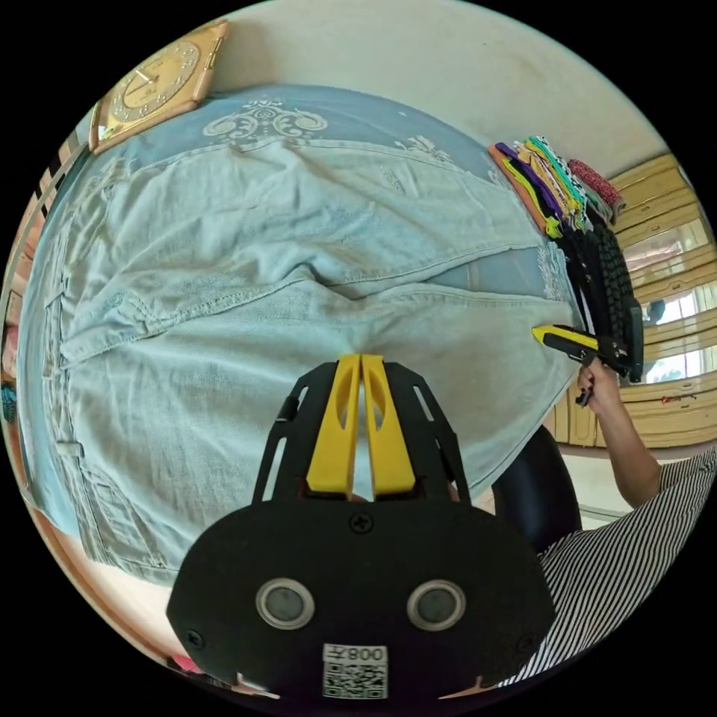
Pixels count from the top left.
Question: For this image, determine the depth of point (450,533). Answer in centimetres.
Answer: 4.3 centimetres

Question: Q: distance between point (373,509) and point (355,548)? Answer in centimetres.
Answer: 1.2 centimetres

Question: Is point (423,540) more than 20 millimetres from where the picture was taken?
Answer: yes

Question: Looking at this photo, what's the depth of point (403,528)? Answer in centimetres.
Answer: 4.5 centimetres

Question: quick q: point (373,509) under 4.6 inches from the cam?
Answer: yes

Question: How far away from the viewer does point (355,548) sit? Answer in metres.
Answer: 0.041 metres

